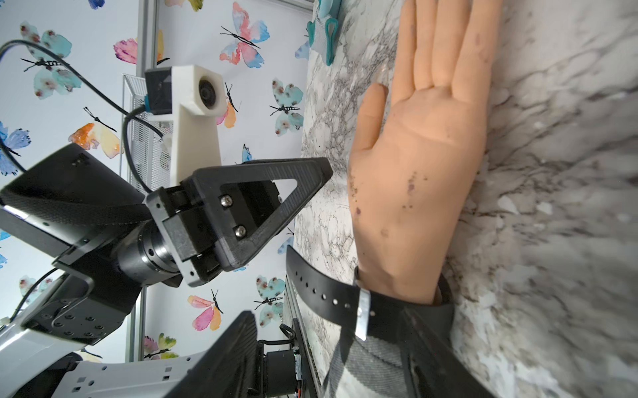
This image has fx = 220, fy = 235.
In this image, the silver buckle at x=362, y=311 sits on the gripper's right.
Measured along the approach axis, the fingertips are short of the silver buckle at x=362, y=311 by 1.1 centimetres.
